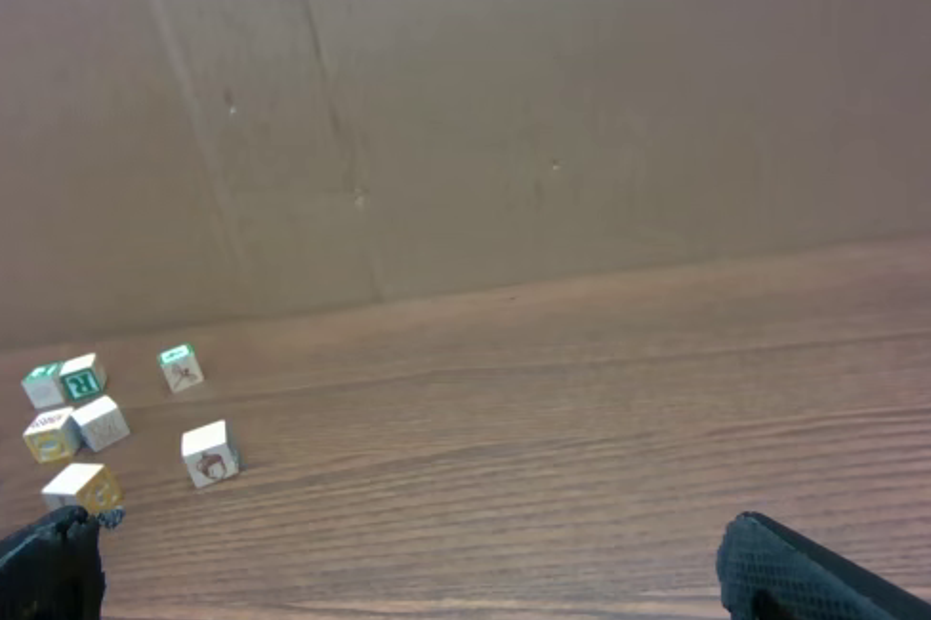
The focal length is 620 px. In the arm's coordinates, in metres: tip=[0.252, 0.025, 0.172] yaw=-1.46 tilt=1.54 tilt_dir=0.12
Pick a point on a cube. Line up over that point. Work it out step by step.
Cube: at (208, 443)
Where the gripper would land: below the image
Error right in the image ≈ -0.185 m
Error up in the image ≈ 0.267 m
Image right, in the arm's axes = (cos(yaw), sin(yaw)) = (cos(-1.46), sin(-1.46)) = (0.111, -0.994)
Image up, in the arm's axes = (-sin(yaw), cos(yaw)) = (0.994, 0.111)
Move = error right × image right + error up × image up = -0.185 × (0.111, -0.994) + 0.267 × (0.994, 0.111) = (0.245, 0.214) m
New position = tip + move = (0.252, 0.025) + (0.245, 0.214) = (0.497, 0.239) m
Length of the move = √(0.245² + 0.214²) = 0.325 m
Lined up to begin with (within 0.02 m)? 0.325 ≥ 0.02, so no
